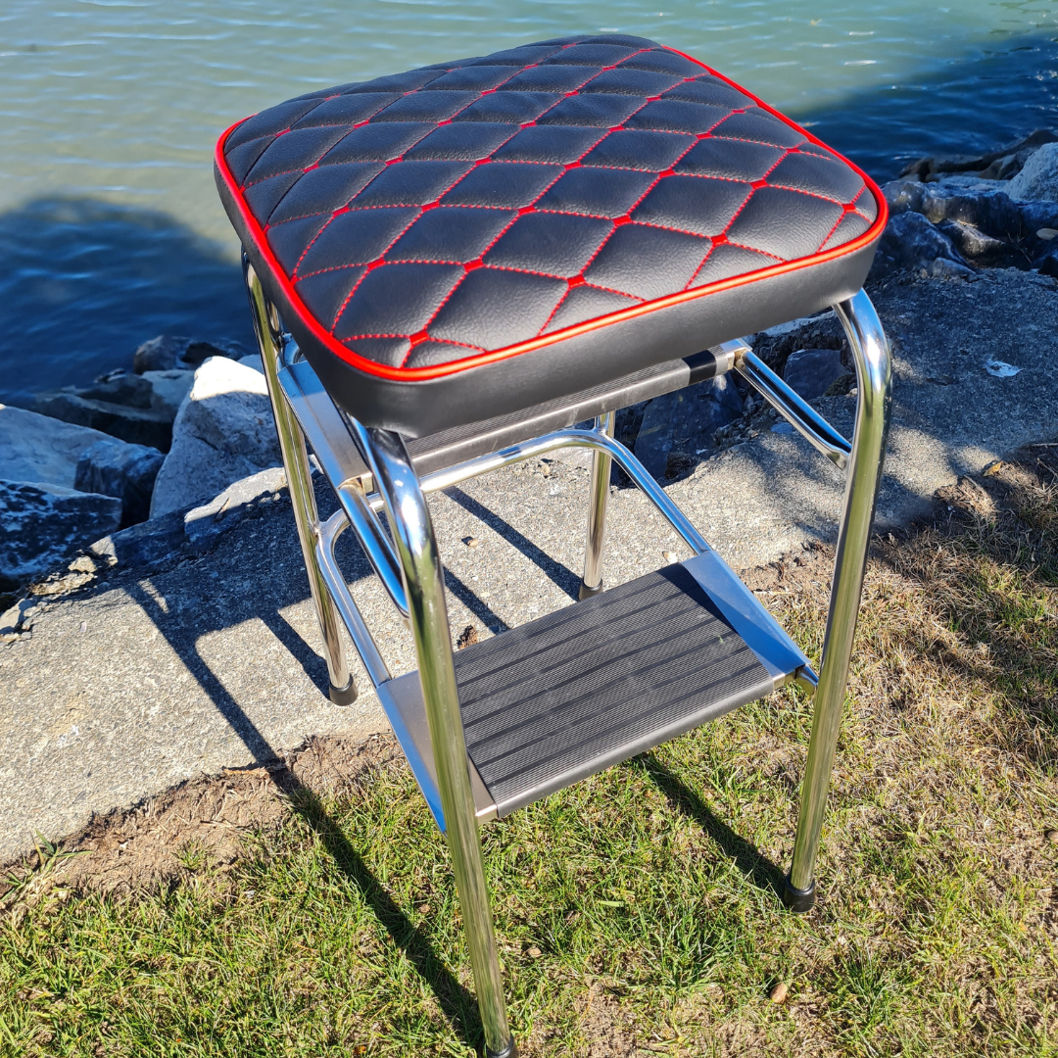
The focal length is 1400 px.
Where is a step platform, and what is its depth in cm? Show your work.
Pixel: (600, 682)
Opposite edges: (407, 754), (771, 618)
Size in the image = sqrt((771 - 407)**2 + (754 - 618)**2) = 389 px
Real size ~ 29.4 cm
Depth = focal length * real size / size in the image = 1400 * 29.4 / 389 = 105.8 cm
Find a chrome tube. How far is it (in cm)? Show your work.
Pixel: (843, 582)
Opposite edges: (801, 908), (869, 299)
Size in the image = sqrt((869 - 801)**2 + (908 - 299)**2) = 613 px
Real size ~ 40.8 cm
Depth = focal length * real size / size in the image = 1400 * 40.8 / 613 = 93.2 cm
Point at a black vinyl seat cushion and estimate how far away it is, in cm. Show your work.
Pixel: (533, 225)
Opposite edges: (242, 241), (883, 199)
Size in the image = sqrt((883 - 242)**2 + (241 - 199)**2) = 642 px
Real size ~ 38.6 cm
Depth = focal length * real size / size in the image = 1400 * 38.6 / 642 = 84.2 cm
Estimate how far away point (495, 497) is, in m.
1.54
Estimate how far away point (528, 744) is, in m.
1.01
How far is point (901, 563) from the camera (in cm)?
142.6
